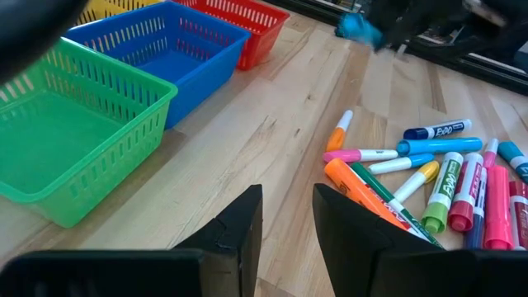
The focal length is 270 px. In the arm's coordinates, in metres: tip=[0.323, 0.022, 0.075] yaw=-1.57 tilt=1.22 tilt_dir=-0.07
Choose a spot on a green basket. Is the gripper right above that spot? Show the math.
Green basket: at (85, 106)
Spot straight below the gripper: (257, 284)
Error right in the picture: about -0.158 m
Error up in the picture: about 0.128 m
Picture right, in the arm's axes = (cos(yaw), sin(yaw)) = (cos(-1.57), sin(-1.57)) = (0.001, -1.000)
Picture up, in the arm's axes = (-sin(yaw), cos(yaw)) = (1.000, 0.001)
Move = error right * picture right + error up * picture up = -0.158 * (0.001, -1.000) + 0.128 * (1.000, 0.001) = (0.128, 0.158) m
New position = tip + move = (0.323, 0.022) + (0.128, 0.158) = (0.451, 0.180) m
Length of the move = sqrt(0.128^2 + 0.158^2) = 0.203 m
Lined up (within 0.02 m)? 0.203 >= 0.02, so no
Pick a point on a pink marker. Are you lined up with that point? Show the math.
Pink marker: at (497, 238)
Spot straight below the gripper: (257, 284)
Error right in the picture: about 0.193 m
Error up in the picture: about 0.046 m
Picture right, in the arm's axes = (cos(yaw), sin(yaw)) = (cos(-1.57), sin(-1.57)) = (0.001, -1.000)
Picture up, in the arm's axes = (-sin(yaw), cos(yaw)) = (1.000, 0.001)
Move = error right * picture right + error up * picture up = 0.193 * (0.001, -1.000) + 0.046 * (1.000, 0.001) = (0.046, -0.193) m
New position = tip + move = (0.323, 0.022) + (0.046, -0.193) = (0.369, -0.171) m
Length of the move = sqrt(0.046^2 + (-0.193)^2) = 0.198 m
Lined up (within 0.02 m)? 0.198 >= 0.02, so no
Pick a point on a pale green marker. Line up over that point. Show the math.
Pale green marker: at (439, 205)
Spot straight below the gripper: (257, 284)
Error right in the picture: about 0.152 m
Error up in the picture: about 0.070 m
Picture right, in the arm's axes = (cos(yaw), sin(yaw)) = (cos(-1.57), sin(-1.57)) = (0.001, -1.000)
Picture up, in the arm's axes = (-sin(yaw), cos(yaw)) = (1.000, 0.001)
Move = error right * picture right + error up * picture up = 0.152 * (0.001, -1.000) + 0.070 * (1.000, 0.001) = (0.070, -0.152) m
New position = tip + move = (0.323, 0.022) + (0.070, -0.152) = (0.393, -0.130) m
Length of the move = sqrt(0.070^2 + (-0.152)^2) = 0.167 m
Lined up already (within 0.02 m)? 0.167 >= 0.02, so no
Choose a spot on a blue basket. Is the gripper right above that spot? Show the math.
Blue basket: at (166, 38)
Spot straight below the gripper: (257, 284)
Error right in the picture: about -0.127 m
Error up in the picture: about 0.267 m
Picture right, in the arm's axes = (cos(yaw), sin(yaw)) = (cos(-1.57), sin(-1.57)) = (0.001, -1.000)
Picture up, in the arm's axes = (-sin(yaw), cos(yaw)) = (1.000, 0.001)
Move = error right * picture right + error up * picture up = -0.127 * (0.001, -1.000) + 0.267 * (1.000, 0.001) = (0.267, 0.127) m
New position = tip + move = (0.323, 0.022) + (0.267, 0.127) = (0.590, 0.149) m
Length of the move = sqrt(0.267^2 + 0.127^2) = 0.296 m
Lined up (within 0.02 m)? 0.296 >= 0.02, so no
